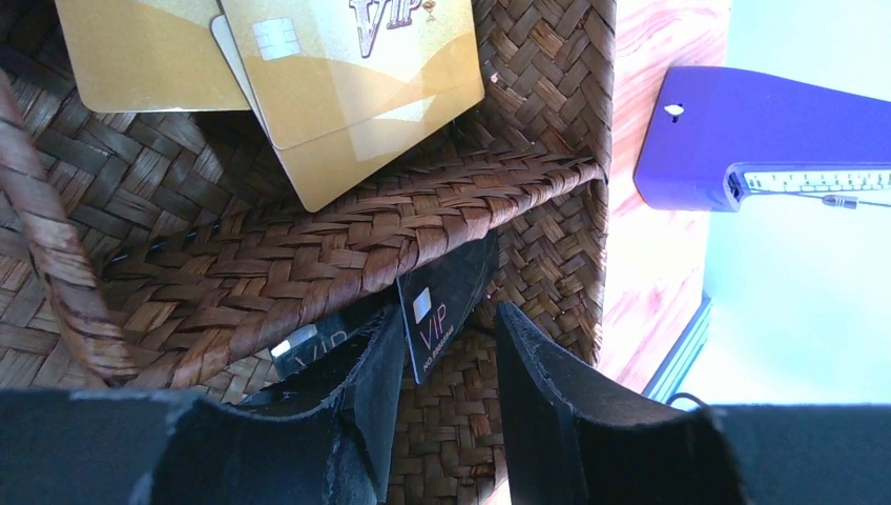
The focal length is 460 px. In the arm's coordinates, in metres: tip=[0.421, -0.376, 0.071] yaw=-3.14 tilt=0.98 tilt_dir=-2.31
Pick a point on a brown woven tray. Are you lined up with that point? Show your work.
Brown woven tray: at (211, 289)
Going straight down, the gripper lands at: (355, 276)
Offset right in the picture ≈ -0.069 m
Offset up in the picture ≈ 0.019 m (measured in the arm's xy plane; from this camera angle, the point appears below the landing spot)
Picture right, in the arm's axes = (cos(yaw), sin(yaw)) = (cos(-3.14), sin(-3.14)) = (-1.000, -0.002)
Picture up, in the arm's axes = (-sin(yaw), cos(yaw)) = (0.002, -1.000)
Move = offset right × picture right + offset up × picture up = -0.069 × (-1.000, -0.002) + 0.019 × (0.002, -1.000) = (0.069, -0.019) m
Goal = tip + move = (0.421, -0.376) + (0.069, -0.019) = (0.490, -0.395) m
Length of the move = √(0.069² + (-0.019)²) = 0.072 m
Lined up (within 0.02 m)? 0.072 ≥ 0.02, so no
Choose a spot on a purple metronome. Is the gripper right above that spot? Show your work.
Purple metronome: at (752, 134)
Going straight down, the gripper lands at: (355, 276)
Offset right in the picture ≈ 0.298 m
Offset up in the picture ≈ 0.066 m
Picture right, in the arm's axes = (cos(yaw), sin(yaw)) = (cos(-3.14), sin(-3.14)) = (-1.000, -0.002)
Picture up, in the arm's axes = (-sin(yaw), cos(yaw)) = (0.002, -1.000)
Move = offset right × picture right + offset up × picture up = 0.298 × (-1.000, -0.002) + 0.066 × (0.002, -1.000) = (-0.298, -0.067) m
Goal = tip + move = (0.421, -0.376) + (-0.298, -0.067) = (0.123, -0.443) m
Length of the move = √((-0.298)² + (-0.067)²) = 0.305 m
Lined up (within 0.02 m)? 0.305 ≥ 0.02, so no
